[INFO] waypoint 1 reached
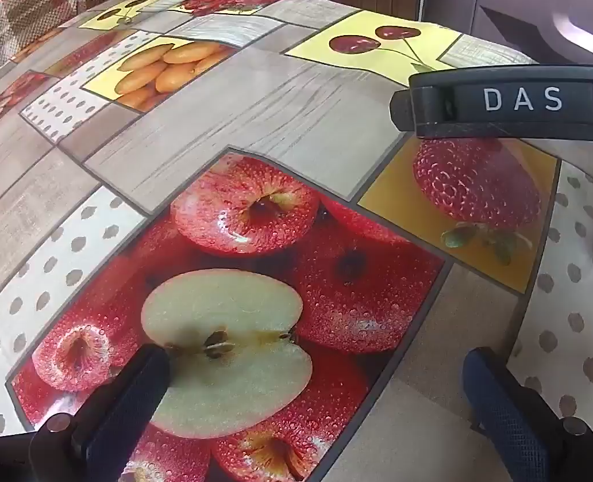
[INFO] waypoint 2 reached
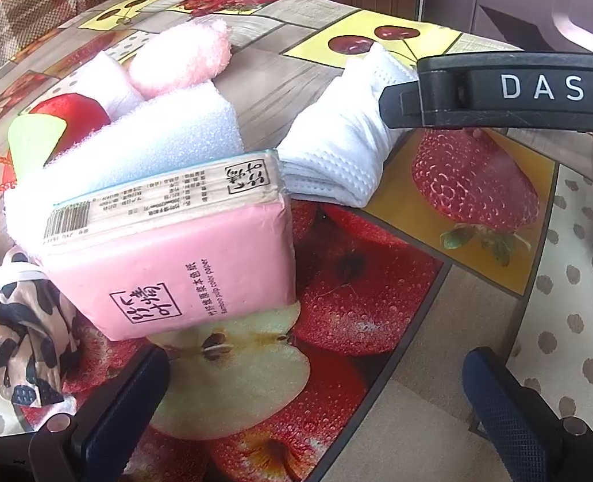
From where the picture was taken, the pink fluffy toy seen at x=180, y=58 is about 7.3 in away.
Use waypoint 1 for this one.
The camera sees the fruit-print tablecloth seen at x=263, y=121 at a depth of 7.4 in.
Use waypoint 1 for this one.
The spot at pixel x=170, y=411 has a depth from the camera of 4.0 in.
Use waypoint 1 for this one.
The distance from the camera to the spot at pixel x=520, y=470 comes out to 2.2 in.
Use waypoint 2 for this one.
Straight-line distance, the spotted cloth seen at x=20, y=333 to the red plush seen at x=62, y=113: 3.0 in.
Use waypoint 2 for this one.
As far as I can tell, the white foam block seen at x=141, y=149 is 4.0 in from the camera.
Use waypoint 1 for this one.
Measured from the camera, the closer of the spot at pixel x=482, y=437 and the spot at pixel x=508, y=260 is the spot at pixel x=482, y=437.
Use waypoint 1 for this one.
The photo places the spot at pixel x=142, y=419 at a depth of 3.3 in.
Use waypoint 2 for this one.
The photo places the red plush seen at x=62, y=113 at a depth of 4.0 in.
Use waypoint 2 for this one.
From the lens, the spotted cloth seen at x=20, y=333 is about 3.5 in away.
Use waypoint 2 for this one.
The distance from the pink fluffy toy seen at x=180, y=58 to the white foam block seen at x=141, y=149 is 4.7 in.
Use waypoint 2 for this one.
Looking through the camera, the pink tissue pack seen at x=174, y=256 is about 3.4 in away.
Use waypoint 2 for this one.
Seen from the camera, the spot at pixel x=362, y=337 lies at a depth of 4.5 in.
